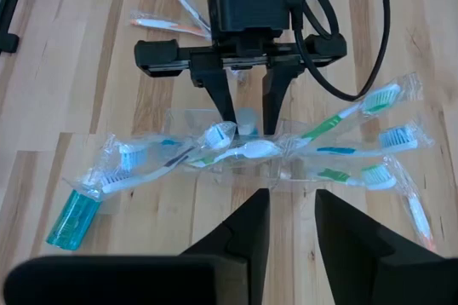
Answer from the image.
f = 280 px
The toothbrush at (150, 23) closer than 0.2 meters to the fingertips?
nope
